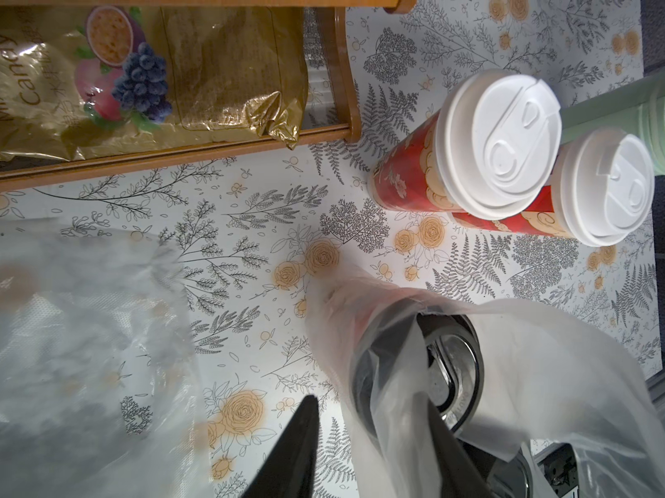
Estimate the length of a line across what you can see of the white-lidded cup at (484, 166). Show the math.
Physical size ≈ 8.1 cm
Endpoints: (434, 115), (524, 207)
Apparent size = √((524 - 434)² + (207 - 115)²) = 129 px
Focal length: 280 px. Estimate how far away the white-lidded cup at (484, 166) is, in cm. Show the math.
Depth = focal length × physical size / apparent size = 280 × 8.1 / 129 = 17.6 cm
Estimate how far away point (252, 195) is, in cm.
28.8
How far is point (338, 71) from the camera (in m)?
0.28
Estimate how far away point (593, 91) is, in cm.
46.1
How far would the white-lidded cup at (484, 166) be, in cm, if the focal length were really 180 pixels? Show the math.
Depth = focal length × physical size / apparent size = 180 × 8.1 / 129 = 11.3 cm
